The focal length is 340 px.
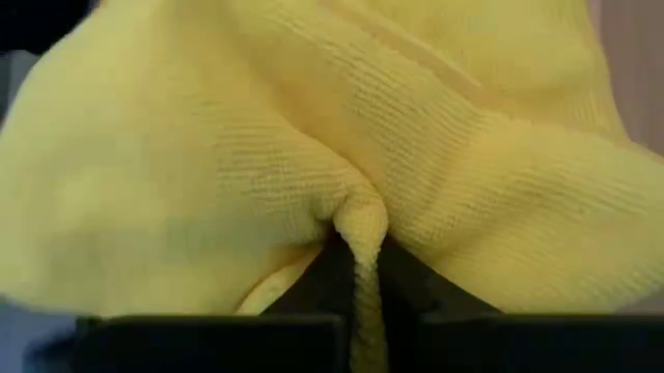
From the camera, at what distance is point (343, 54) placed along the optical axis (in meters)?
0.101

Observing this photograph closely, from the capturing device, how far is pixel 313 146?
0.105 meters

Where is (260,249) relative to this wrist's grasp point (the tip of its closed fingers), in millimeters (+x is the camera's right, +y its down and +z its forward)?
(-34, 2, 2)

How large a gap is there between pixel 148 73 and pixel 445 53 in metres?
0.098

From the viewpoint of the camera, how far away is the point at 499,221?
0.342ft

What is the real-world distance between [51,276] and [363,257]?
0.119m

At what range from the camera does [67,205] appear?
120mm

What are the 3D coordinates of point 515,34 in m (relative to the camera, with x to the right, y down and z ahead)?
(0.059, -0.050, 0.108)

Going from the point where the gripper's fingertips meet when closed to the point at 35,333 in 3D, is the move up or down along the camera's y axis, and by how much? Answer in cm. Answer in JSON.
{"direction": "down", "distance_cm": 4.4}

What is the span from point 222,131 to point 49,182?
0.071 metres

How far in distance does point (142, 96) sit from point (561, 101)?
0.450 feet

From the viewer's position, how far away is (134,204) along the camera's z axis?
4.54 inches

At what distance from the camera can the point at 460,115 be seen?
0.106 metres

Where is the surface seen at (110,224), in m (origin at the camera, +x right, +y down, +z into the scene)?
(-0.078, 0.013, 0.117)

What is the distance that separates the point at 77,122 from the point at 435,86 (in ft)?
0.401

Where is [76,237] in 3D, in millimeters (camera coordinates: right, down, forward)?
(-92, 18, 120)

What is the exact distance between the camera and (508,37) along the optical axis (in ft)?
0.353

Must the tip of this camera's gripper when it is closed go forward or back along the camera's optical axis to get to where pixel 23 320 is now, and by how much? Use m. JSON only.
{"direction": "forward", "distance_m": 0.035}

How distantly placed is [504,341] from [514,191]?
7.8cm

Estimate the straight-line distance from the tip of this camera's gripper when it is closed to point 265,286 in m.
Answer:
0.036

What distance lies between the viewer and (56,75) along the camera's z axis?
119mm

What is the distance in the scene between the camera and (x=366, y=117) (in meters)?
0.104
